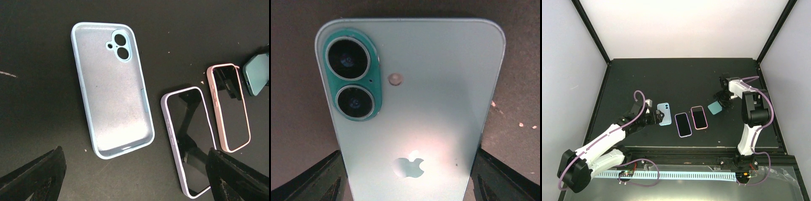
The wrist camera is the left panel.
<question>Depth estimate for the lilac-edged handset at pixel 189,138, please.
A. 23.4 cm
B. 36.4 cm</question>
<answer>A</answer>
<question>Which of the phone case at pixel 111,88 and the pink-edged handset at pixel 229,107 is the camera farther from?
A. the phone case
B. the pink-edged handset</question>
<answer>B</answer>
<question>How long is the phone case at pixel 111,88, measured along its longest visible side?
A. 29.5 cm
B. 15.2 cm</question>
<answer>B</answer>
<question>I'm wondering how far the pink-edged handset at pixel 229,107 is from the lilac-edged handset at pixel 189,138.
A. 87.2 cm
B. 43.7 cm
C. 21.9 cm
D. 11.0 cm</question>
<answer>D</answer>
